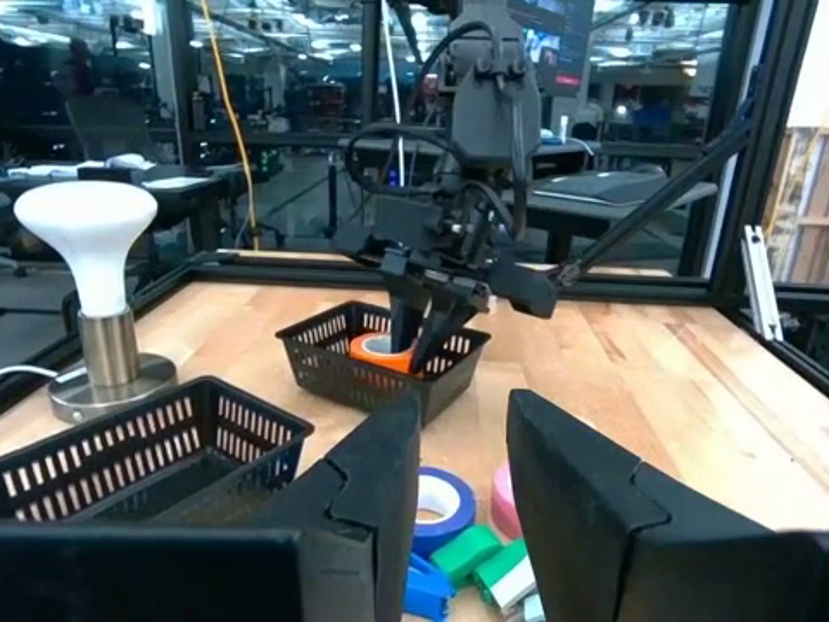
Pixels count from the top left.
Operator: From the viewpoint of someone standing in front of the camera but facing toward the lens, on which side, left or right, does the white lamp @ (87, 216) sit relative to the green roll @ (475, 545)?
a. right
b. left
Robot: a. right
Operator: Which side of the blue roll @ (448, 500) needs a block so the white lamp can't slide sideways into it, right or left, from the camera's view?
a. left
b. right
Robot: a. left
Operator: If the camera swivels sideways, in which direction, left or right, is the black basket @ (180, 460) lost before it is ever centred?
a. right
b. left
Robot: a. right
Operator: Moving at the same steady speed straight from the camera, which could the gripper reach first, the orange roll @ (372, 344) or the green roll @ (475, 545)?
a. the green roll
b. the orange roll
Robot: a. the green roll
